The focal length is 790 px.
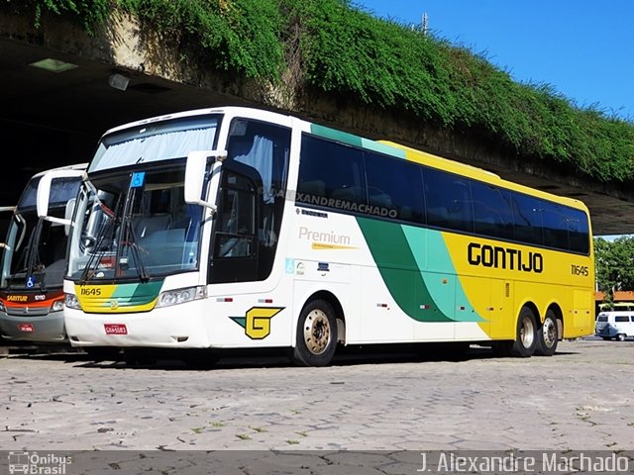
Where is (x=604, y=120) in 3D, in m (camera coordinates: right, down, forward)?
(9.71, -3.96, 26.70)

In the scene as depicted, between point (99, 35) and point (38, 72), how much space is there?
2464 mm

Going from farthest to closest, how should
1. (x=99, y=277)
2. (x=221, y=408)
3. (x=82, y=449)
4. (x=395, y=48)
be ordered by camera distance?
(x=395, y=48)
(x=99, y=277)
(x=221, y=408)
(x=82, y=449)

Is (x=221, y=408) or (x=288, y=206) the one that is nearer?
(x=221, y=408)

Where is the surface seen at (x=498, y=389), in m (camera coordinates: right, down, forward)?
(1.98, 1.65, 8.61)

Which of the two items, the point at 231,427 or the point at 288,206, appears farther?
the point at 288,206

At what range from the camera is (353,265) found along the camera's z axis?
12.1 metres

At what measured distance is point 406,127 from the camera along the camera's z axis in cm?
1948

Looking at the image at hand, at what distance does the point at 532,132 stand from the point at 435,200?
9.60 metres

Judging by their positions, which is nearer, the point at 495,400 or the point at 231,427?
the point at 231,427

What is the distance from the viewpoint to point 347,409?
652 cm

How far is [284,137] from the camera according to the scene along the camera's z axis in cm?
1105

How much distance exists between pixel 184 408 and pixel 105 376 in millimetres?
3310

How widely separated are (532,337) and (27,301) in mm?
10421

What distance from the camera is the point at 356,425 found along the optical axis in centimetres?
571

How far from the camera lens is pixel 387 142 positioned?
13.7 m

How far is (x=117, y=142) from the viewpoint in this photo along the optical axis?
451 inches

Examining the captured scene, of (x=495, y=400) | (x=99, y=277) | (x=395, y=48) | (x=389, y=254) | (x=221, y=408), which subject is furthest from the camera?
(x=395, y=48)

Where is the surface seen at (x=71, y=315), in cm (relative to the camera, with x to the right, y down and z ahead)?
(-334, 106, 1077)

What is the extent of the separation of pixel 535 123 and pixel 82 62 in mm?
13679

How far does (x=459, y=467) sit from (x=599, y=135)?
23.5 metres

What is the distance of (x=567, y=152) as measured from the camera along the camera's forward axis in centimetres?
2411

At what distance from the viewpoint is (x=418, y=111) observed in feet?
61.5
